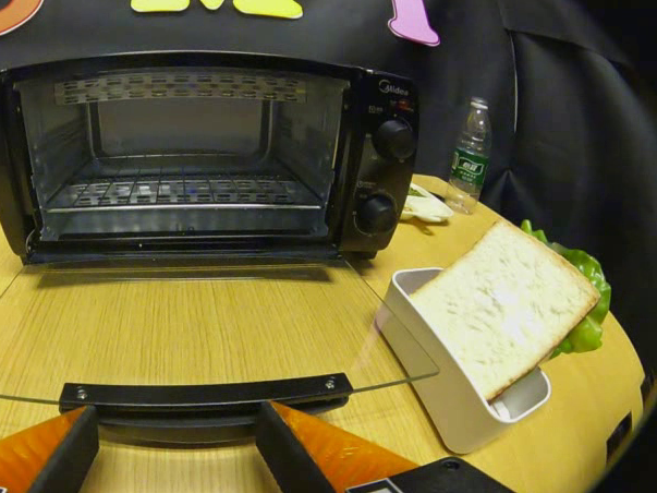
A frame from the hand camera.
I want the one farther from the camera, the point at (x=320, y=119) or the white tray @ (x=453, y=393).
the point at (x=320, y=119)
Looking at this photo, what's the depth of the point at (x=180, y=361) in inches?
roughly 6.9 inches
Quick one: the black electric oven @ (x=197, y=155) nearer the lens than the point at (x=373, y=36)? Return a boolean.
true
How much extra depth does the point at (x=87, y=51) have over the point at (x=292, y=440) in inches?
roughly 11.4 inches
Is the point at (x=154, y=481) set back farther from the camera than the point at (x=396, y=217)? Return a boolean.
false
How far would I have to move to get from the black electric oven @ (x=197, y=155) to the white tray @ (x=453, y=393) in a straight line in inches?
roughly 16.0 inches
dist the point at (x=154, y=481) to the point at (x=396, y=217) in inches?
roughly 10.5 inches
how far between the point at (x=87, y=51) and the point at (x=373, y=36)
Report lengths in inches.
roughly 21.7 inches
